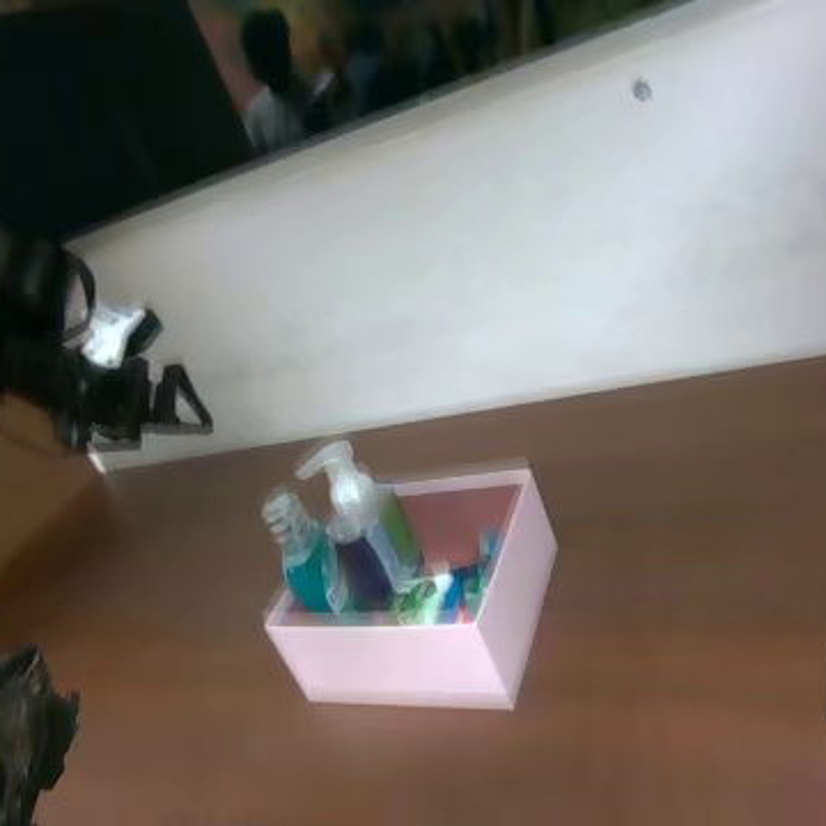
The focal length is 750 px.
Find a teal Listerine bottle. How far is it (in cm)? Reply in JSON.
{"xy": [310, 563], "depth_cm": 60.4}
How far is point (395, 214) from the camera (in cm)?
91.8
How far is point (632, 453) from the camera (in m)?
0.805
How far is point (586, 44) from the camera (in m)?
0.754
